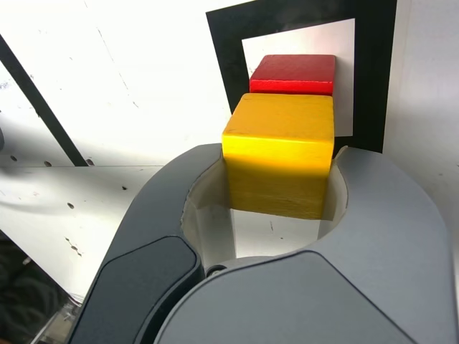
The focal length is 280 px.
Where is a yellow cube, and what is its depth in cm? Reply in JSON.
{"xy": [280, 135], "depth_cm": 9.8}
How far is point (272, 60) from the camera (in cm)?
15.5
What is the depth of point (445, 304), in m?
0.052
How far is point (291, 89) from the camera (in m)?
0.132
